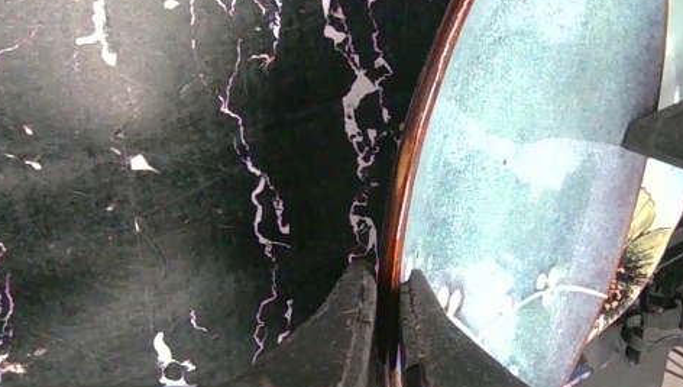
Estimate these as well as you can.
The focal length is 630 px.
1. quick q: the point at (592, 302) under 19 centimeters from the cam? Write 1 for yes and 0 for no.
0
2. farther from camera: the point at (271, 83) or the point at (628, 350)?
point at (628, 350)
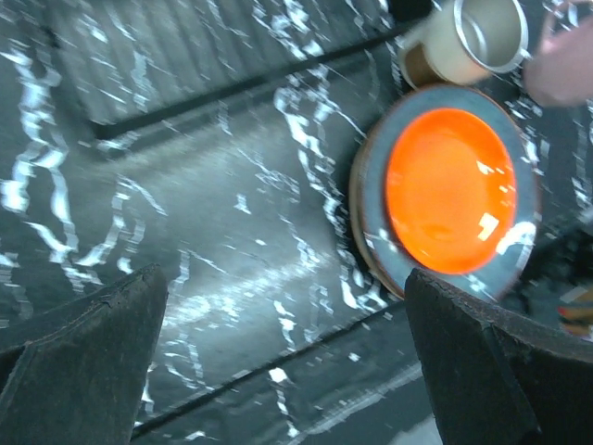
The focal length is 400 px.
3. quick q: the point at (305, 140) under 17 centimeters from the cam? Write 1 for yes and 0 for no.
0
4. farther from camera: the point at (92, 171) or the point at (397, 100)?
point at (397, 100)
